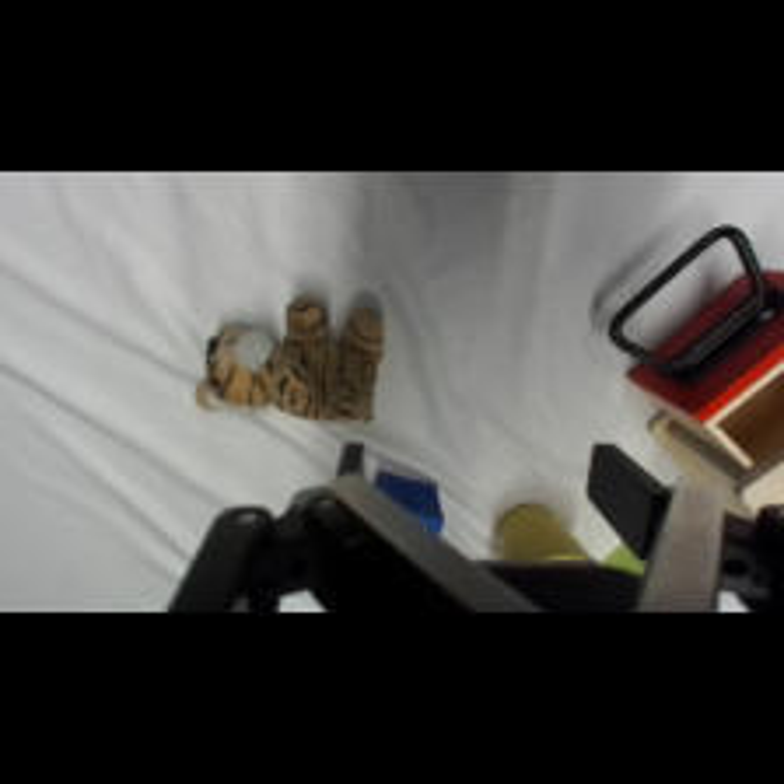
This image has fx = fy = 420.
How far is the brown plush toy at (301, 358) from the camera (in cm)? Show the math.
True span ≈ 12.7 cm
Edge pixels: (212, 349), (376, 366)
Span in pixels = √((376 − 212)² + (366 − 349)²) = 165 px
Distance = focal length × true span / span in pixels = 420 × 12.7 / 165 = 32.3 cm
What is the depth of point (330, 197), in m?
0.307
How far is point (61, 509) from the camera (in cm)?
39.8
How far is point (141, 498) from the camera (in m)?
0.395
